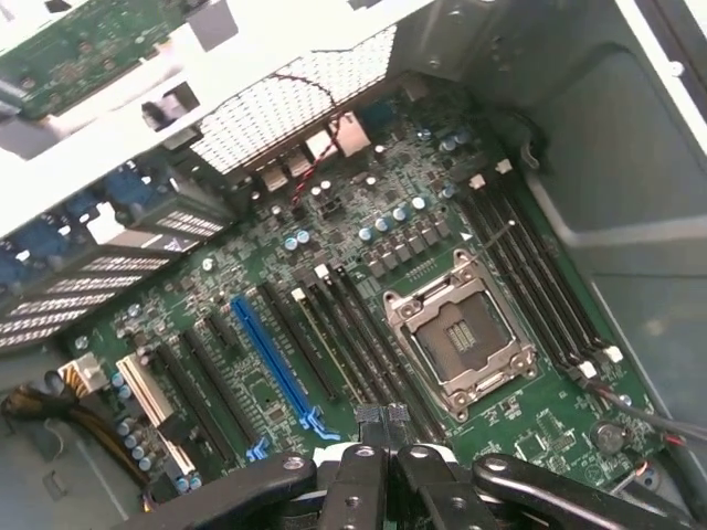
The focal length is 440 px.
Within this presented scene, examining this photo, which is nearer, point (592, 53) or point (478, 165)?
point (592, 53)

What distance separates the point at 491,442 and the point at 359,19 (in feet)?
0.883

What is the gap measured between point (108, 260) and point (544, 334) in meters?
0.267

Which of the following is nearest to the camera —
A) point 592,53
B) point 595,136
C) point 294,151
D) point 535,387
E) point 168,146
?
point 168,146

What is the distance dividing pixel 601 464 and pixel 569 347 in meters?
0.087

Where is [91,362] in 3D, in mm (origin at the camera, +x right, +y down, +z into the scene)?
(-173, 61, 286)

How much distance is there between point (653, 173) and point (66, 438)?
34.0 cm

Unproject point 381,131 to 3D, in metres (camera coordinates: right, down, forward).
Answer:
(0.020, -0.094, 0.295)

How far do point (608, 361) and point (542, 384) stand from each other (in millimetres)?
45

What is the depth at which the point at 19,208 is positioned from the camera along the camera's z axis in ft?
0.470

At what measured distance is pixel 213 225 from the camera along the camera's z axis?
0.867 feet

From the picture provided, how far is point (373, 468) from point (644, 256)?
8.14 inches

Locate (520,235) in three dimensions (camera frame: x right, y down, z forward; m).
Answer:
(0.115, -0.024, 0.295)

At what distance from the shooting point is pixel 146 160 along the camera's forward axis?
0.182m

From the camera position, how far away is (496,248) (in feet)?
0.965

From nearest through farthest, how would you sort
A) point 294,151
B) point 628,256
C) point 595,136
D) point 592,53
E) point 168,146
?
point 168,146, point 592,53, point 595,136, point 628,256, point 294,151

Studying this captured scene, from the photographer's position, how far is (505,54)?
9.07 inches

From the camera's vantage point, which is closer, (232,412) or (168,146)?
(168,146)

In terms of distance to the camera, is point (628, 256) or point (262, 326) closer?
point (628, 256)

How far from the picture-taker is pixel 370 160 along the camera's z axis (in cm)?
29.5

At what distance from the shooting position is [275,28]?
0.144 metres

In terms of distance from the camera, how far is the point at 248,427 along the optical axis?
0.946 feet

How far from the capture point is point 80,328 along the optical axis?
0.958 feet
